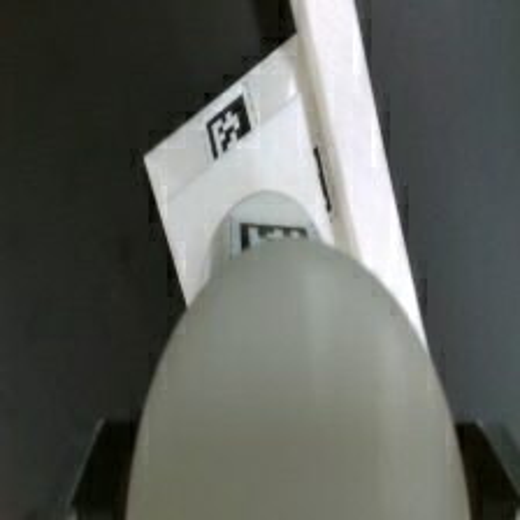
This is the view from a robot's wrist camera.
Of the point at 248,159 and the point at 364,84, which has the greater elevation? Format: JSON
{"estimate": "point at 248,159"}
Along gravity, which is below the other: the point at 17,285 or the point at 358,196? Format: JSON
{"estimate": "point at 17,285"}
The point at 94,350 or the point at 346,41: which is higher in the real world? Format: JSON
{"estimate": "point at 346,41"}
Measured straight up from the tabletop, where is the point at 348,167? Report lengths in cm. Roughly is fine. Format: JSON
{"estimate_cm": 3}
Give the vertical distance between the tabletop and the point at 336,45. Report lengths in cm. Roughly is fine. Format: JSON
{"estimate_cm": 3}
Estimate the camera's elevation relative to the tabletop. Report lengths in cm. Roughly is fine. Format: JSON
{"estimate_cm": 20}
